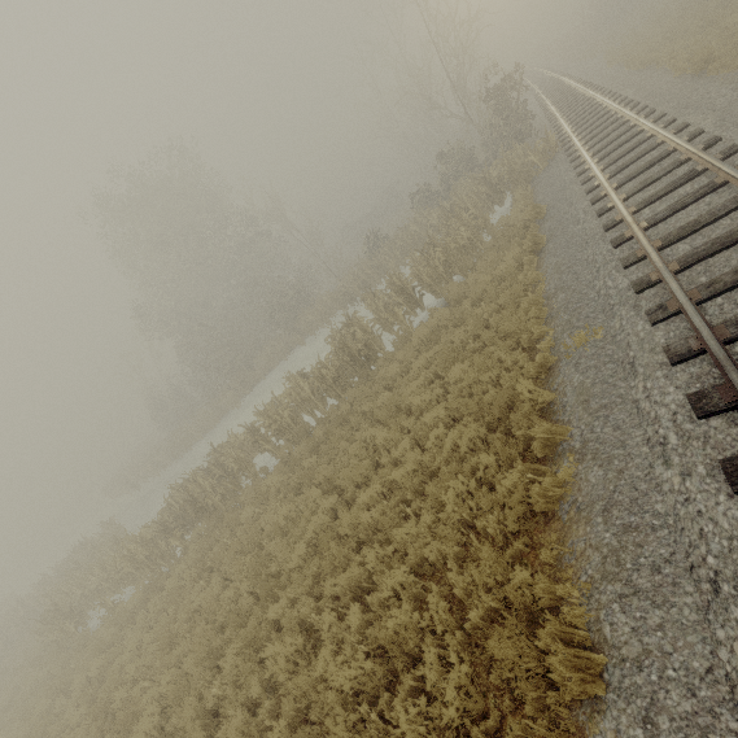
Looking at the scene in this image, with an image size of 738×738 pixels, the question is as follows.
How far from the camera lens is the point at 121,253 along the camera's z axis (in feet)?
112

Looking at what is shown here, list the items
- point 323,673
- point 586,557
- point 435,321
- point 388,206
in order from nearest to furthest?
point 586,557 < point 323,673 < point 435,321 < point 388,206

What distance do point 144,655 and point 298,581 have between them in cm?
623

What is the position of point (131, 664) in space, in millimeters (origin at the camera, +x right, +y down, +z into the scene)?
(-6057, 7546, 10185)

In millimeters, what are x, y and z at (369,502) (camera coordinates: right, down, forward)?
(-8, 2771, 8457)

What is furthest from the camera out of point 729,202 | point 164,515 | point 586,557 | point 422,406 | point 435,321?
point 164,515

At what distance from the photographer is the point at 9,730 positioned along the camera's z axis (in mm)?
14182

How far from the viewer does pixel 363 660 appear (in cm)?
569

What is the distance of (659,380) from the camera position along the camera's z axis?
17.8 feet

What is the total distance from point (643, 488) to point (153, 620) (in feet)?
46.4

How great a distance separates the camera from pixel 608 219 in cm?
980

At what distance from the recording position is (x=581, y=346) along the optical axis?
7306 mm

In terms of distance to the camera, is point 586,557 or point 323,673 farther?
point 323,673

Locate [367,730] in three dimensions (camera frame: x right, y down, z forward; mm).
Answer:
(-20, 4500, 4964)

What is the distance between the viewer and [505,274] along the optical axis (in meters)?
12.3

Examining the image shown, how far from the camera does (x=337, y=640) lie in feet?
21.8

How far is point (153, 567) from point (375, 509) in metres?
11.9

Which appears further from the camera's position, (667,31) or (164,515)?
(667,31)

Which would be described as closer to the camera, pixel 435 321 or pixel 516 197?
pixel 435 321

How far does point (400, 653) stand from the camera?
547 cm

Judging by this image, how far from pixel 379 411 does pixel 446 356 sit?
94.8 inches

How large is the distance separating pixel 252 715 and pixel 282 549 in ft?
11.2
